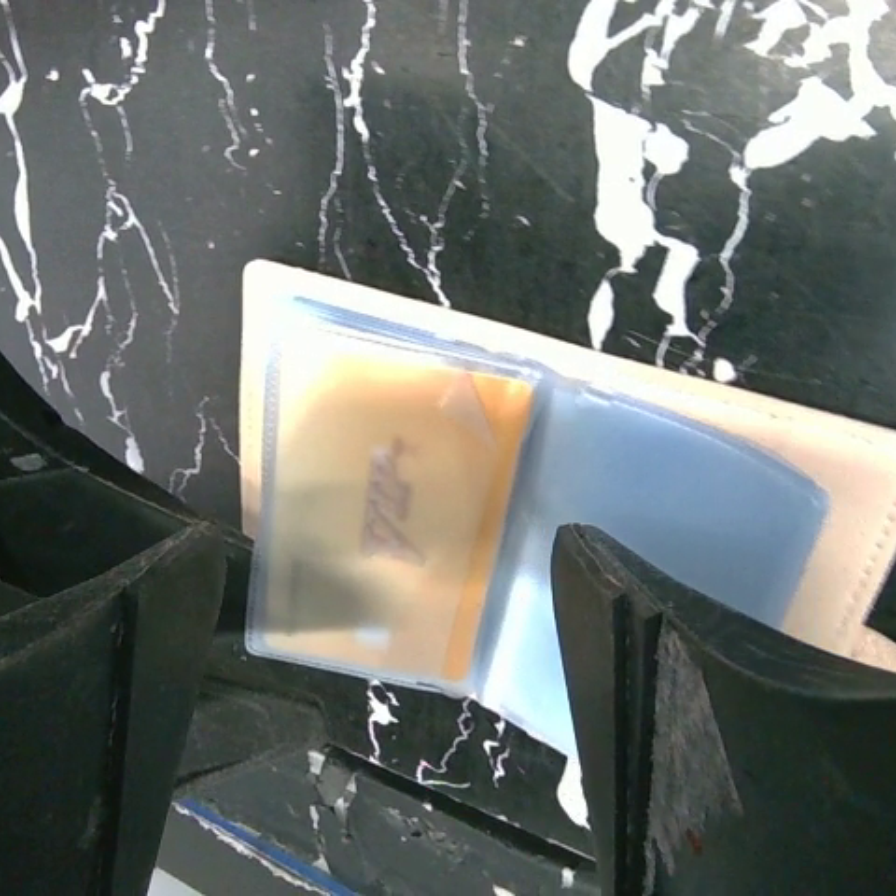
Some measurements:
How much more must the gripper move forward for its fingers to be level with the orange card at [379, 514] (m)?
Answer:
0.021
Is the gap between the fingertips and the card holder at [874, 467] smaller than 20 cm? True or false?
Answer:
true
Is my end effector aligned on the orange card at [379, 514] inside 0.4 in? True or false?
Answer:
false
